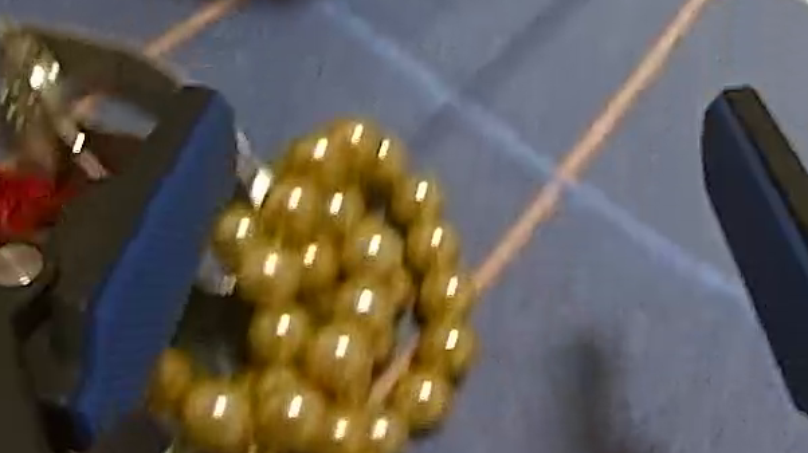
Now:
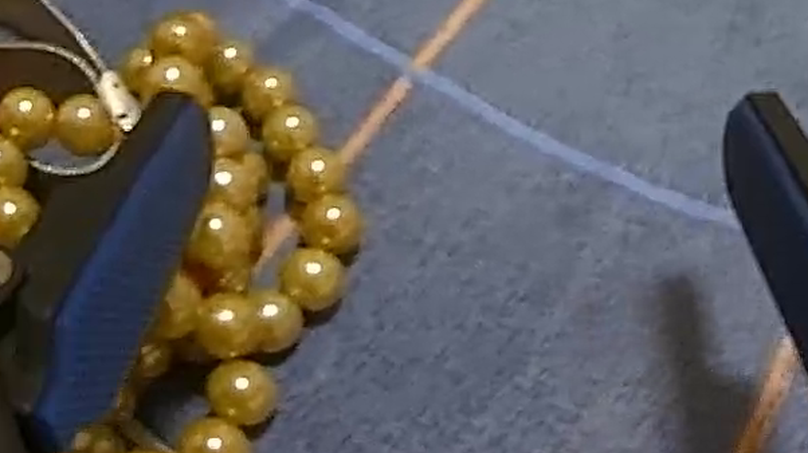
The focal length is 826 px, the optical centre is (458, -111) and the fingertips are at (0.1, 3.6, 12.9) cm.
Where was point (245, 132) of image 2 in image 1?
[394, 247]
